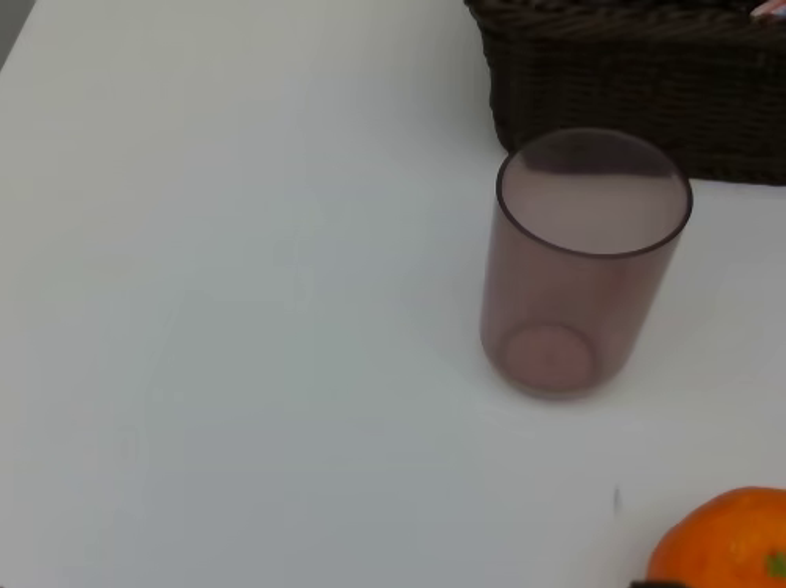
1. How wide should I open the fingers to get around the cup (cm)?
6.0cm
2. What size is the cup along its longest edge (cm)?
10.4cm
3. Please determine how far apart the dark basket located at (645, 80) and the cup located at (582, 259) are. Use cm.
12.6cm
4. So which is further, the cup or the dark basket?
the dark basket
